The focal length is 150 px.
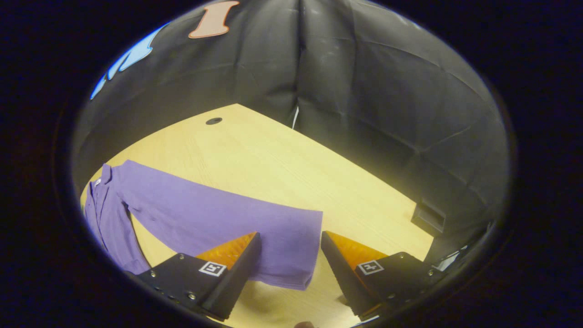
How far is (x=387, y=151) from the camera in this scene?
0.43m

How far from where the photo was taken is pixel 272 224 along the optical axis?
0.17m

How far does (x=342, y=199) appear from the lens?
8.17 inches

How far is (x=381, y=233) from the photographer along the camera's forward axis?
0.533ft

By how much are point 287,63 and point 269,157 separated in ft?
1.57

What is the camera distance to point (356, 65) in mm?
329

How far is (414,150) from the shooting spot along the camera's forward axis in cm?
34.9

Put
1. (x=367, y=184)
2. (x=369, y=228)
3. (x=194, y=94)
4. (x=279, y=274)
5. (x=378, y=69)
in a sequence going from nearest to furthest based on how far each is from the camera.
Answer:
1. (x=279, y=274)
2. (x=369, y=228)
3. (x=367, y=184)
4. (x=378, y=69)
5. (x=194, y=94)

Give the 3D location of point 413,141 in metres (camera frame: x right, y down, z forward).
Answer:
(0.386, -0.096, 0.340)

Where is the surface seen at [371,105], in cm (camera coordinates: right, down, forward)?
(26.0, -23.3, 38.5)

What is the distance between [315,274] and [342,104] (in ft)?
1.76

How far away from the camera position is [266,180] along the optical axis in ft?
0.74

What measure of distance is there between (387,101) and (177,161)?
1.952ft

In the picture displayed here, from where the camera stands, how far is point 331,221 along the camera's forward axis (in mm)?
180

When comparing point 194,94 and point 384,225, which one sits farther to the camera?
point 194,94

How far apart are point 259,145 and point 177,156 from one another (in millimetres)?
193

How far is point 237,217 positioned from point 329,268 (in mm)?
134

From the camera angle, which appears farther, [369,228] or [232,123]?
[232,123]

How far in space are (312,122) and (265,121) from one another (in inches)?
10.21

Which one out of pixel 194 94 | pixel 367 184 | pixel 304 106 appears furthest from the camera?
pixel 304 106

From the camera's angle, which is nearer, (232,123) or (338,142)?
(232,123)

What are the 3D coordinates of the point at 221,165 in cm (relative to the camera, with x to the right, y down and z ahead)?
(-12.8, -0.6, 24.5)

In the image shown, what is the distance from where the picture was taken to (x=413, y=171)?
0.38 meters
